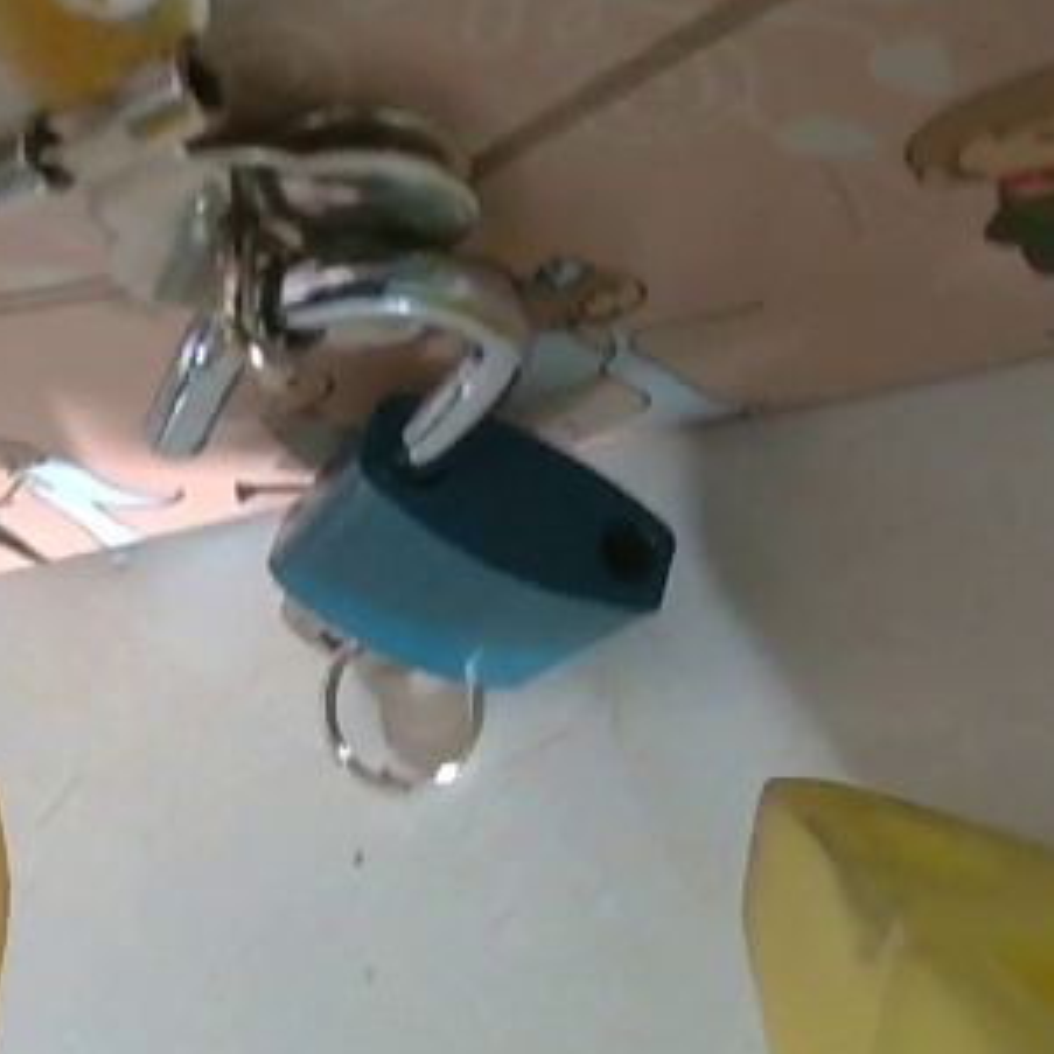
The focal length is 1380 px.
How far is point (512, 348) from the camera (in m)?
0.084
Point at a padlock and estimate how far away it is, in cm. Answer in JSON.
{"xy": [477, 565], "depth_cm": 9.8}
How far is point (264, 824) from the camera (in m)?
0.134
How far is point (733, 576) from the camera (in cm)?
11.4
